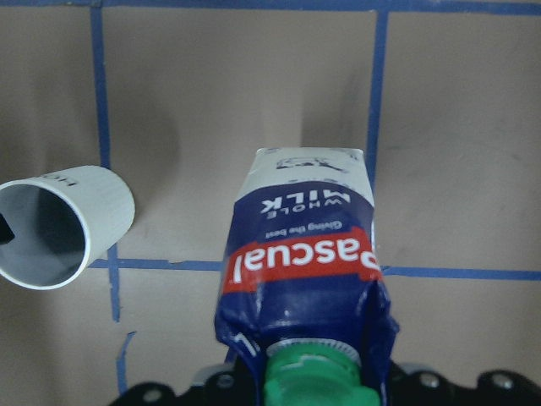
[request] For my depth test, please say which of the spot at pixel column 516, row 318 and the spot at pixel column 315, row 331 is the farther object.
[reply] spot at pixel column 516, row 318
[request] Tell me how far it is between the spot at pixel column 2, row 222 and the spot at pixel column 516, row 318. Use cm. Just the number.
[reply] 44.2
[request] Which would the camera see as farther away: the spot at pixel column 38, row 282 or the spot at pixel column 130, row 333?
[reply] spot at pixel column 130, row 333
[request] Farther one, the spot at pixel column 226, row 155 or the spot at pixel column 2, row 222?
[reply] spot at pixel column 226, row 155
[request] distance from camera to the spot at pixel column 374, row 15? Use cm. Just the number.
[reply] 32.6
